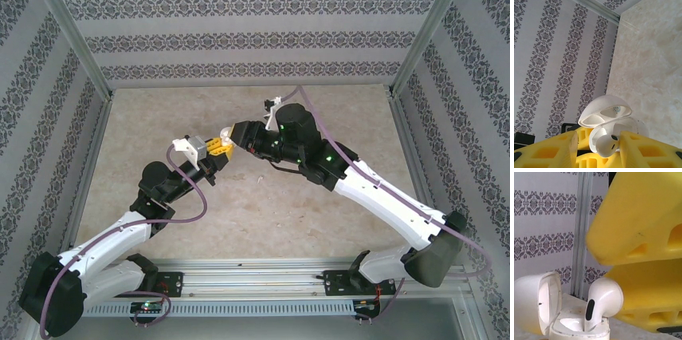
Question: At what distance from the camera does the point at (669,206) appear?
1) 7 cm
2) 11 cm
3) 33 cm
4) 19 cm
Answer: 1

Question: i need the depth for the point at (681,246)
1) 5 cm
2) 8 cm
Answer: 2

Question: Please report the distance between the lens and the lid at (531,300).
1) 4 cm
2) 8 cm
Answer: 2

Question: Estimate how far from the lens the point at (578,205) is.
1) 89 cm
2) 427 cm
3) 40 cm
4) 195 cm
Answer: 1

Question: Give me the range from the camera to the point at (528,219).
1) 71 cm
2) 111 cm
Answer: 1

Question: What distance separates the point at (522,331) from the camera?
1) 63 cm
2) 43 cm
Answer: 1

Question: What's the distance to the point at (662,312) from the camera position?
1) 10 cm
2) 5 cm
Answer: 1

